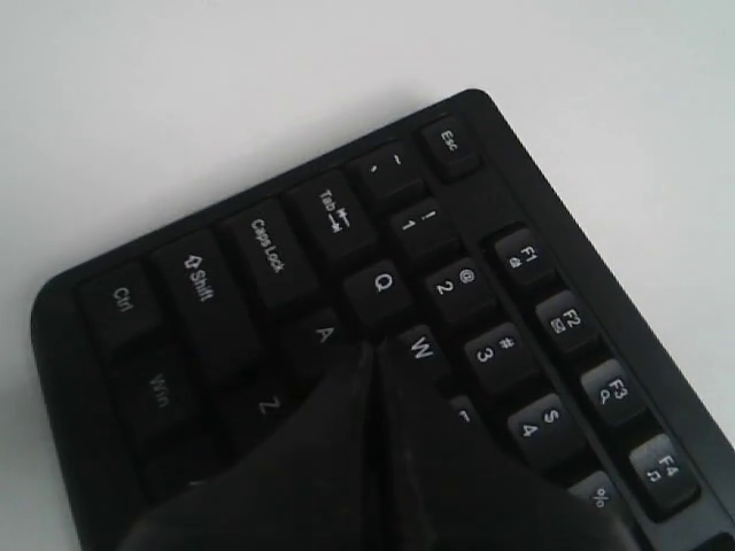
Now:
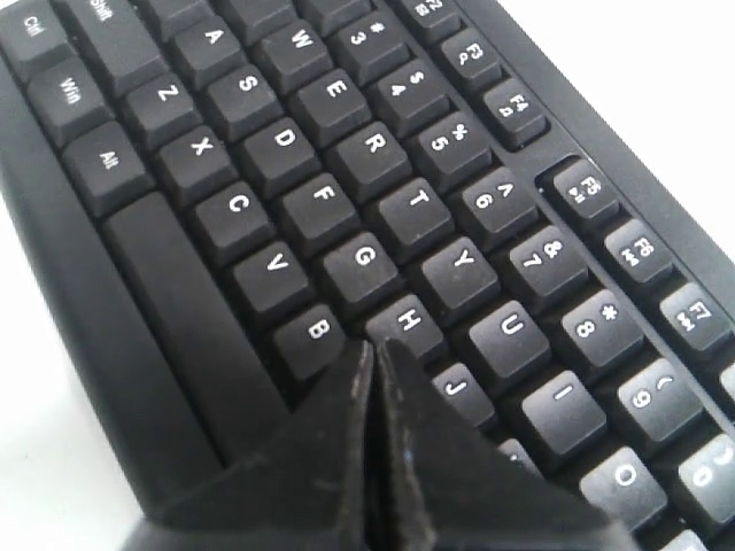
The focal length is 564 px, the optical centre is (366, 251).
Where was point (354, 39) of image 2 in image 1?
[480, 356]
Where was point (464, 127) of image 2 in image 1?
[605, 490]
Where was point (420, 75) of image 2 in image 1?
[555, 412]
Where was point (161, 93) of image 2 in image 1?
[261, 404]
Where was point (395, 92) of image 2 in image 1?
[526, 432]
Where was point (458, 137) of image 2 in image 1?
[598, 502]
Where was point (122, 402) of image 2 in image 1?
out of view
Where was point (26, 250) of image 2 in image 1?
out of view
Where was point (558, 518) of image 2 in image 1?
on the gripper
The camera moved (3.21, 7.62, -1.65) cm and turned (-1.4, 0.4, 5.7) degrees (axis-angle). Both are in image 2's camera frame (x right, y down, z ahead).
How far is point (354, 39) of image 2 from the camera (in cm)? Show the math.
Same point in image 1: (480, 356)
Lens distortion: small
Corrected for the turn = (480, 356) rotated by (1.4, -0.4, -5.7) degrees = (485, 330)
Shift in y = 330 − 39 = 291 px
Pixels from centre = 330 − 251 = 79 px
Depth = (focal length × move down − pixels from centre × move ahead) ÷ shift = (564 × 7.62 − 79 × (-1.65)) ÷ 291 = (4297.68 − (-130.35)) ÷ 291 = 4428.03 ÷ 291 = 15.2 cm
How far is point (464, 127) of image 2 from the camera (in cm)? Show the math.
Same point in image 1: (605, 490)
Lens distortion: small
Corrected for the turn = (605, 490) rotated by (1.4, -0.4, -5.7) degrees = (620, 449)
Shift in y = 449 − 127 = 322 px
Pixels from centre = 449 − 251 = 198 px
Depth = (focal length × move down − pixels from centre × move ahead) ÷ shift = (564 × 7.62 − 198 × (-1.65)) ÷ 322 = (4297.68 − (-326.7)) ÷ 322 = 4624.38 ÷ 322 = 14.4 cm
